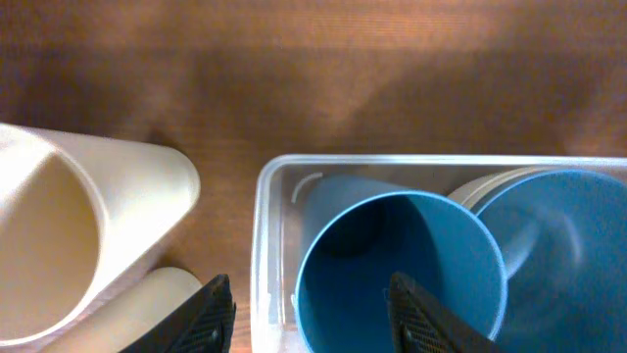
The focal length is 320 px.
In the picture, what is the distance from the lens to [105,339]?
17.5cm

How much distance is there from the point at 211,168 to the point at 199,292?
22.5 centimetres

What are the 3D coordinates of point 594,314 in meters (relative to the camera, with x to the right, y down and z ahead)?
(0.224, 0.110, 0.252)

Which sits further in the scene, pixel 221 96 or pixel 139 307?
pixel 221 96

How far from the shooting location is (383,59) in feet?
0.951

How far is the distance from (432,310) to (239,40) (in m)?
0.276

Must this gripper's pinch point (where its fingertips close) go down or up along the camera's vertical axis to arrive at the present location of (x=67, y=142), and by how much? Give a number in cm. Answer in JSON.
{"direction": "up", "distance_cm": 4.8}

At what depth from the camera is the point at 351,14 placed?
11.20 inches

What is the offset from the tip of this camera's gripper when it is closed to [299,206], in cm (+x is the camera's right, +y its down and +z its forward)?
(-1.3, -0.6, 20.4)

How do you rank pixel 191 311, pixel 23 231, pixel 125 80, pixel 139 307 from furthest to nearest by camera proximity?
pixel 125 80
pixel 139 307
pixel 23 231
pixel 191 311

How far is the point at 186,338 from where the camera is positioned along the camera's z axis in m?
0.062

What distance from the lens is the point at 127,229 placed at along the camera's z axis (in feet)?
0.476

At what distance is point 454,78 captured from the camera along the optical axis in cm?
29.5

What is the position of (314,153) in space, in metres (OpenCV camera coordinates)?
(0.001, -0.022, 0.295)

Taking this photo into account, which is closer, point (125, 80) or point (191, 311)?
point (191, 311)

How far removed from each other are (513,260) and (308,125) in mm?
229

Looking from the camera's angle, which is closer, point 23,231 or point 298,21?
point 23,231

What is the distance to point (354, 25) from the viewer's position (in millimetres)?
286

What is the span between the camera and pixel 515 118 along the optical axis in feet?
0.988

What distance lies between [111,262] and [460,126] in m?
0.291

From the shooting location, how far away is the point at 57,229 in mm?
205

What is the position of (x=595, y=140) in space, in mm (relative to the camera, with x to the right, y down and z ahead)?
(275, -36, 308)

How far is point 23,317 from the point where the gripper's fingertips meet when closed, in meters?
0.141

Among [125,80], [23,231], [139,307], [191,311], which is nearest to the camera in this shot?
[191,311]

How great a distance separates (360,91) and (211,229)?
0.188 metres

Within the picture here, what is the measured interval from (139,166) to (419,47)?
25.2 cm

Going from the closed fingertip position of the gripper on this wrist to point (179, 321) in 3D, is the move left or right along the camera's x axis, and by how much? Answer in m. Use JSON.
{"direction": "left", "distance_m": 0.027}
